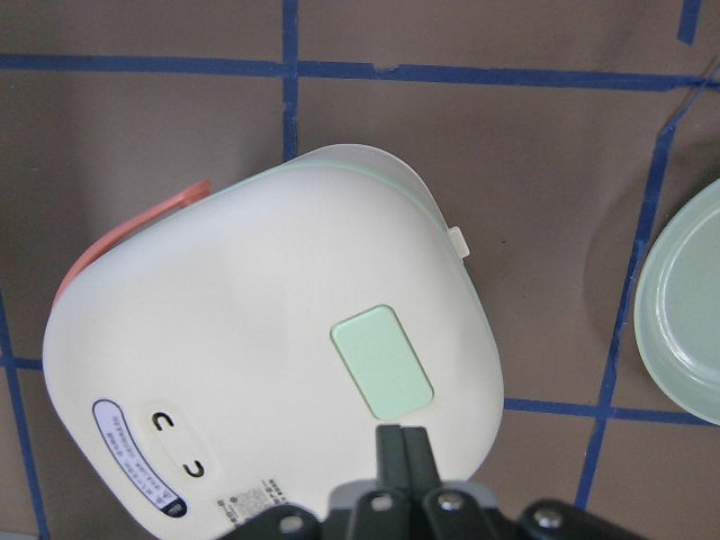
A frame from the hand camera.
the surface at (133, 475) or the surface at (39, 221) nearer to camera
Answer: The surface at (133, 475)
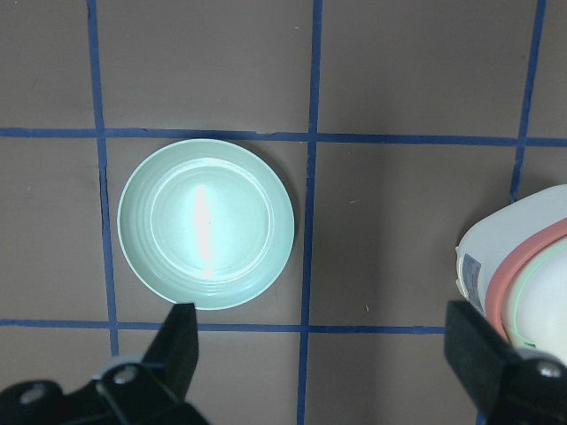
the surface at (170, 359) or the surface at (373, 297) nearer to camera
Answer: The surface at (170, 359)
